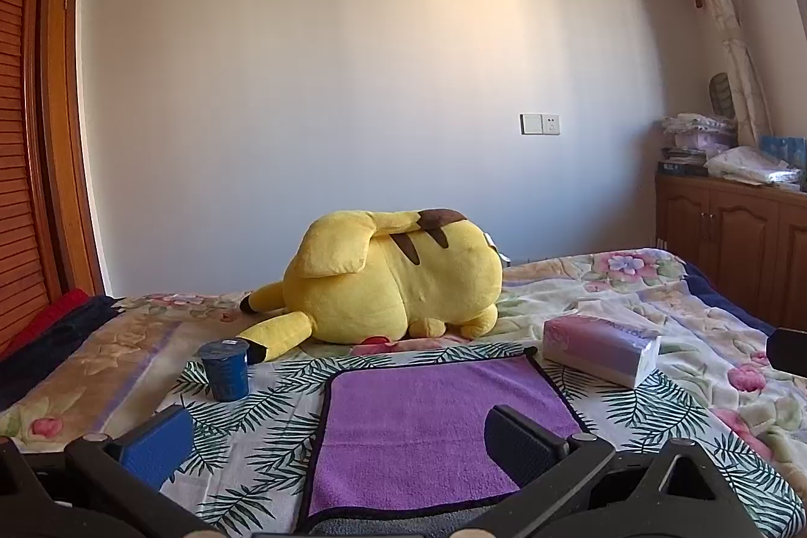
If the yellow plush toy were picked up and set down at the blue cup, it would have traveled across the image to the left.
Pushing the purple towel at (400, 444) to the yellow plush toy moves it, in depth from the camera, farther
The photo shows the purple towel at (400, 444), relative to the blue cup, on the right.
